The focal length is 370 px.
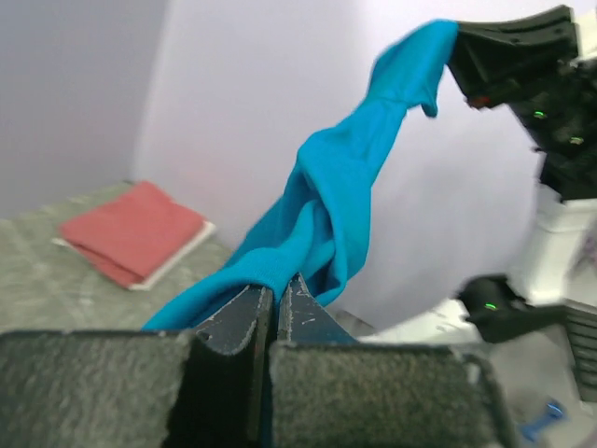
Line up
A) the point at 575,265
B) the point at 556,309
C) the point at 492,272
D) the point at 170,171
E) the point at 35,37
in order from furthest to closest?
1. the point at 170,171
2. the point at 492,272
3. the point at 35,37
4. the point at 575,265
5. the point at 556,309

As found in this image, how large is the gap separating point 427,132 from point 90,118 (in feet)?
2.386

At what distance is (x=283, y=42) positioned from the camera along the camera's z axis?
0.771 m

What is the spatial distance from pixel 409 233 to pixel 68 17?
0.786 m

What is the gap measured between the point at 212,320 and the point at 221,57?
86.3 centimetres

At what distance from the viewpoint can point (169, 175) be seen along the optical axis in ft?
3.315

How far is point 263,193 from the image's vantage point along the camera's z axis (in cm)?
92.3

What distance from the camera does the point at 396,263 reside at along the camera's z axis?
86.3 cm

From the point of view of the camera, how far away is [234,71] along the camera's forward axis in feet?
2.732

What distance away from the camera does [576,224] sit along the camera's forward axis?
0.462 metres

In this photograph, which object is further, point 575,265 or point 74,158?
point 74,158

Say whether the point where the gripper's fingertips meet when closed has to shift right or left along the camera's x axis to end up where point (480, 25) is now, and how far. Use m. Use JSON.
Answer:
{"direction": "right", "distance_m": 0.186}

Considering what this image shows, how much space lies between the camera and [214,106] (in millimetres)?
884

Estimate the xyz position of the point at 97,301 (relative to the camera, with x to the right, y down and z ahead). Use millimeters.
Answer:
(-375, 140, 680)

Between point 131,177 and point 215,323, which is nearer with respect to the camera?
point 215,323

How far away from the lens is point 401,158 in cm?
77.0

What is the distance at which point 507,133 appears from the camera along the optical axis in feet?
2.232

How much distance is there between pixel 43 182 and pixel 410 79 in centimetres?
80.1

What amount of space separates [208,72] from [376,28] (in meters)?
0.395

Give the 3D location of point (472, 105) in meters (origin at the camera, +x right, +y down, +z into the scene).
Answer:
(0.188, -0.130, 0.389)

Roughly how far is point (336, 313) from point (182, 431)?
93.9 cm

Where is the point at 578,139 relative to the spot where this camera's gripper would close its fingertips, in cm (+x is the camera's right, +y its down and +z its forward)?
(31.4, -11.3, 24.6)

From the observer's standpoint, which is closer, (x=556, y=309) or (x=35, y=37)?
(x=556, y=309)

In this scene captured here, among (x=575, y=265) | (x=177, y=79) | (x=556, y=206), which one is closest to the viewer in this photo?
(x=556, y=206)

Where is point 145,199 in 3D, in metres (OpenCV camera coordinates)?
(-0.374, -0.067, 0.901)

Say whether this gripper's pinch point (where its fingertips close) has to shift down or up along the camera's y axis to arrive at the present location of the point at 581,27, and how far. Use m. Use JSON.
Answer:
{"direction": "up", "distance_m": 0.205}

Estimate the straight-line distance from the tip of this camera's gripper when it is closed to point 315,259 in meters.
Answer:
0.015
